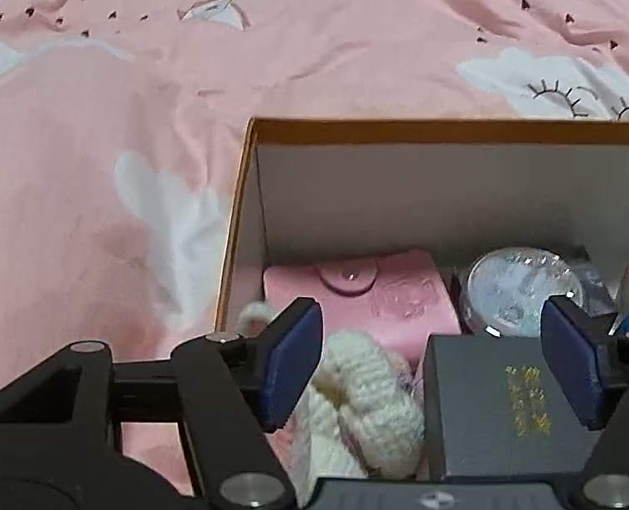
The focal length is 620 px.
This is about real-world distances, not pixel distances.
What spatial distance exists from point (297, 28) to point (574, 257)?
388 mm

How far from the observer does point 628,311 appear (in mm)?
334

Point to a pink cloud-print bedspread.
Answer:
(185,74)

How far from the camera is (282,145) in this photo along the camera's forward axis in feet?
1.079

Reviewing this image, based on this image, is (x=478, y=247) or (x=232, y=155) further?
(x=232, y=155)

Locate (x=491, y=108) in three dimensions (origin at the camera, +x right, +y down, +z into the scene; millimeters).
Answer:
(140, -116, 468)

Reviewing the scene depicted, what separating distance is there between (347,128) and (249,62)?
286 millimetres

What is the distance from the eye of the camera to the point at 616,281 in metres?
0.368

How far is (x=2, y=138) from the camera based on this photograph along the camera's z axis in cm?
30.7

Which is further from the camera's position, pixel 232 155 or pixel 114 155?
pixel 232 155

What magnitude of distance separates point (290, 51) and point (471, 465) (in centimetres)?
46.0

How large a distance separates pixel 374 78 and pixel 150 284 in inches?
11.23

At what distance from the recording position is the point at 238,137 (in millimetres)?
438

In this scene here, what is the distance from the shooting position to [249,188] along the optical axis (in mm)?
312

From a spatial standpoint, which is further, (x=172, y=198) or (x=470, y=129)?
(x=172, y=198)

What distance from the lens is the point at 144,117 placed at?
413 millimetres

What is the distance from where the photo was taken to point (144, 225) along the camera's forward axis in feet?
1.143

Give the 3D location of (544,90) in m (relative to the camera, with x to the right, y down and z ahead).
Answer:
(0.202, -0.145, 0.507)

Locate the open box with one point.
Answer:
(491, 134)
